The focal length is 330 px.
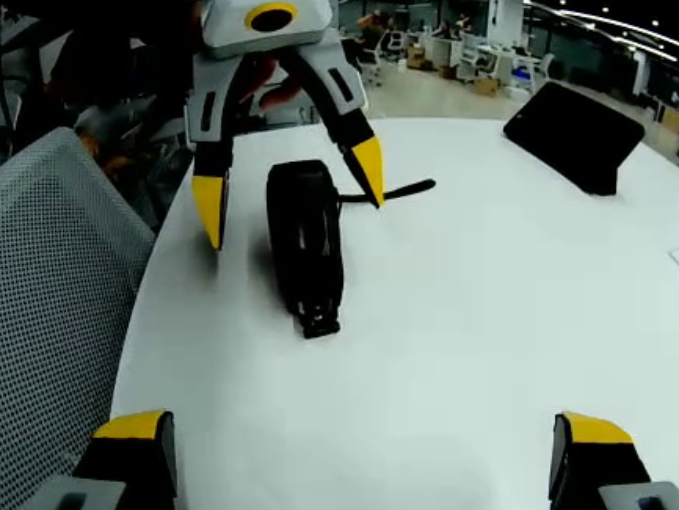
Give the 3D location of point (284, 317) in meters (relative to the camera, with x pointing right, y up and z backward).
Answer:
(-0.038, -0.043, -0.221)

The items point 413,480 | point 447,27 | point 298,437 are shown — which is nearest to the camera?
point 413,480

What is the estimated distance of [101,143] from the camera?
0.749 metres

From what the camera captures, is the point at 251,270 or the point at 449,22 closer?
the point at 251,270

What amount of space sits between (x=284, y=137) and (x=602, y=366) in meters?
0.515

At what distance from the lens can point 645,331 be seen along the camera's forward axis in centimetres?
18.3

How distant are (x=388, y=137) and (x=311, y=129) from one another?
14.8 centimetres

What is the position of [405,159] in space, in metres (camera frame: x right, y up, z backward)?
(0.081, 0.119, -0.396)

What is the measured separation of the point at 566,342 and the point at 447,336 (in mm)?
91

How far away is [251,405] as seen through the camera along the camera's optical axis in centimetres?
17.2

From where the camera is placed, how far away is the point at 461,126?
49.8cm

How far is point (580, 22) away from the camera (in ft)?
10.764

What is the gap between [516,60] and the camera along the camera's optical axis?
3348 mm

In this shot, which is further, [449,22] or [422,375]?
[449,22]

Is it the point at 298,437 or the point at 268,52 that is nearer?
the point at 298,437

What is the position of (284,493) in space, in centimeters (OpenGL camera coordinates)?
(-3.0, -11.9, -13.4)

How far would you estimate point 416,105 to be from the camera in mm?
2944

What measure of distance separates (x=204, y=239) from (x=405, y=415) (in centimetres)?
22.6

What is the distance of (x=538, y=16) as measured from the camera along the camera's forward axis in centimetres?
358.4

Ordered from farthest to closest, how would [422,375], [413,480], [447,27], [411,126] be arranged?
[447,27], [411,126], [422,375], [413,480]

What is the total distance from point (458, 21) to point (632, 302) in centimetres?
585.4

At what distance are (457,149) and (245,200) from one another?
287mm

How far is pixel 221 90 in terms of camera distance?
188 mm
